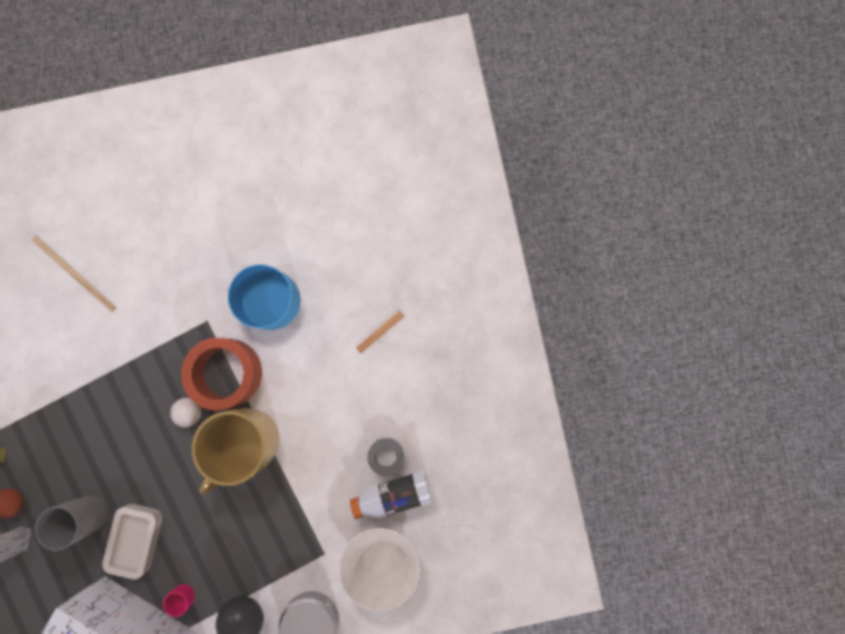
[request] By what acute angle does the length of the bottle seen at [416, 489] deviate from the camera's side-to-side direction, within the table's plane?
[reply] 17°
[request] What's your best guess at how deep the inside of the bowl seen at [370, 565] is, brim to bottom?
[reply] 1.7 inches
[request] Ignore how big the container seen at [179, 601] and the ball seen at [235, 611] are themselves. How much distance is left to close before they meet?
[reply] 1.9 inches
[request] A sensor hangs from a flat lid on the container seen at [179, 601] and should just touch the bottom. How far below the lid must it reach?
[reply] 1.0 inches
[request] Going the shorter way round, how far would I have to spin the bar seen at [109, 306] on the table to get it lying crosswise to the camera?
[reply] 41°
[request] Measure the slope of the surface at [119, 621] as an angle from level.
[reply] 90°
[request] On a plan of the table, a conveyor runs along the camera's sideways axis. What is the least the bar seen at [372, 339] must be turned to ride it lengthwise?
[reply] 41°
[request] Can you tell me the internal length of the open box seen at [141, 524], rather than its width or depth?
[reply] 3.1 inches
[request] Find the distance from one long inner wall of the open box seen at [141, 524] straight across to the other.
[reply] 1.7 inches
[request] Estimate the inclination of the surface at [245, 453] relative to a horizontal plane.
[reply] 0°
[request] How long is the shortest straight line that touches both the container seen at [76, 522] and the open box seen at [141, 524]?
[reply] 0.7 inches
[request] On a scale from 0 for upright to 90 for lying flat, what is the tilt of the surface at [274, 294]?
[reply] 90°
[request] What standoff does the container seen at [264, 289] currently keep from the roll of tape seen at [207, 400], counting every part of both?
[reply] 1.2 inches
